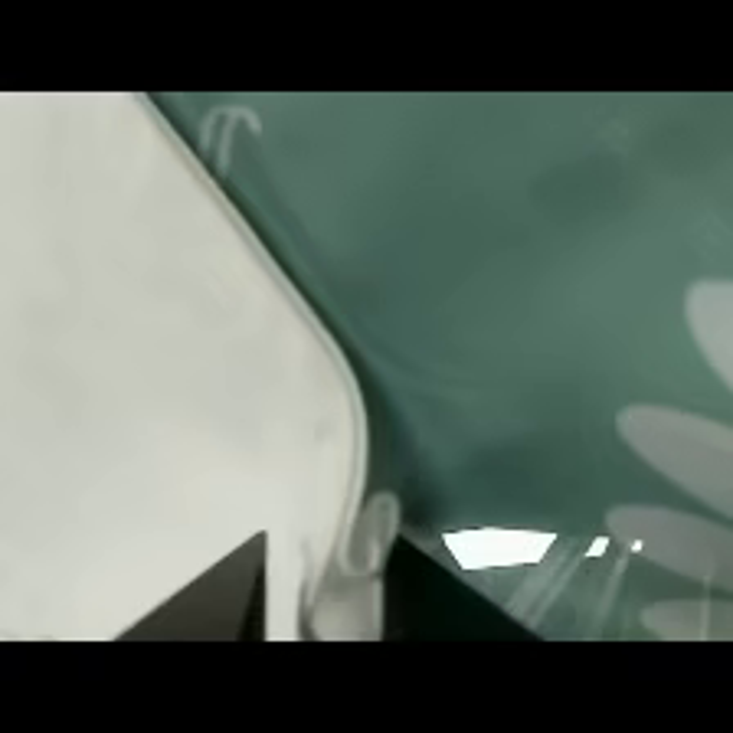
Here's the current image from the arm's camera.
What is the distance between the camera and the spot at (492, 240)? about 4 inches
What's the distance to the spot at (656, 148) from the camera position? about 4 inches
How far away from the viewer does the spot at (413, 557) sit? about 6 inches
